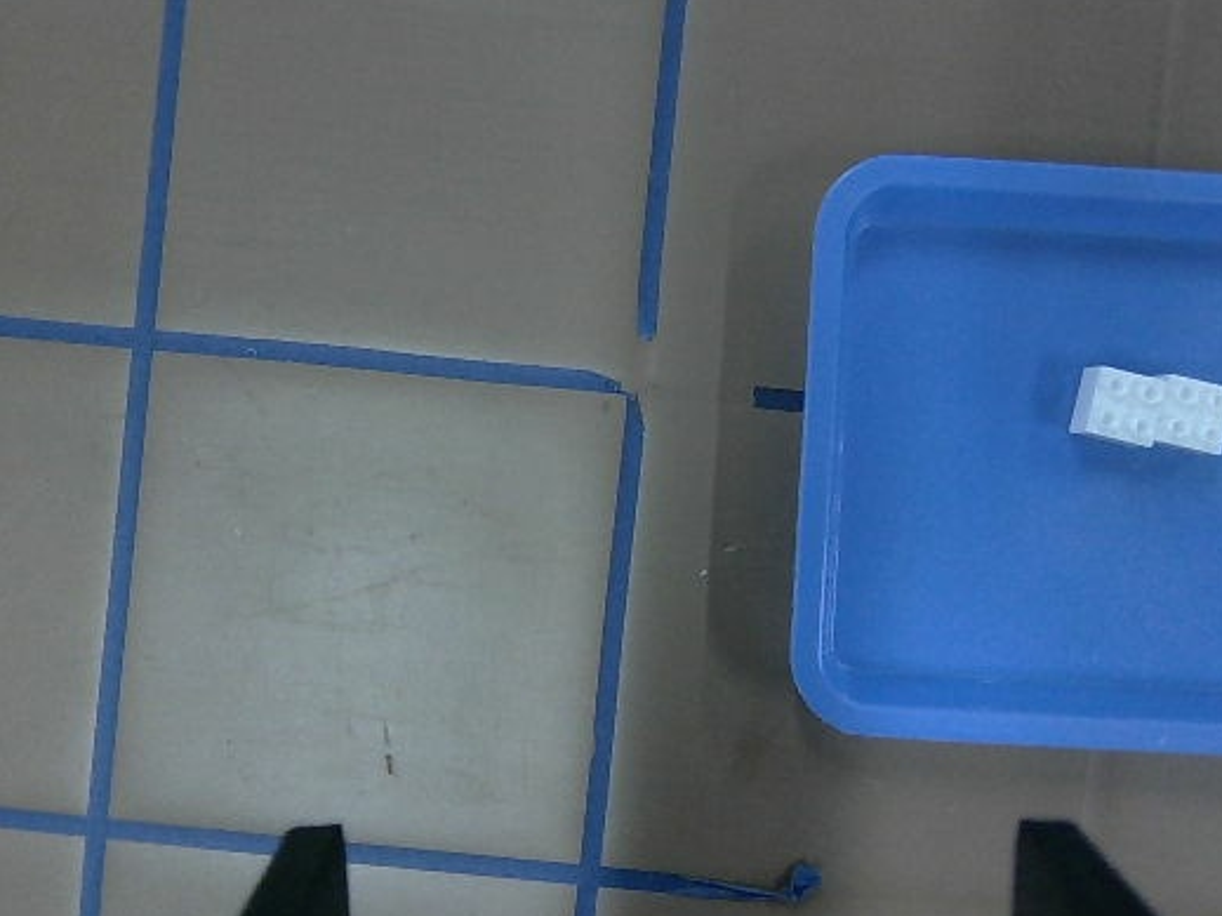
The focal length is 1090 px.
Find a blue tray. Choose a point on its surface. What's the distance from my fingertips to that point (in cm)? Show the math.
Where the fingertips would meet: pixel (686, 833), depth ~ 16.0 cm
Blue tray: pixel (1015, 580), depth ~ 52.5 cm
Ahead = object depth - fingertip depth = 52.5 - 16.0 = 36.5 cm
Right of the fingertips ~ 18.6 cm
Down from the fingertips ~ 1.1 cm
Straight-line distance = sqrt(ahead**2 + right**2 + down**2) = sqrt(36.5**2 + 18.6**2 + 1.1**2) = 41.0 cm
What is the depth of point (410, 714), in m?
0.526
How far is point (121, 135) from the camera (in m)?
0.524
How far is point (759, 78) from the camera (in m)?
0.524
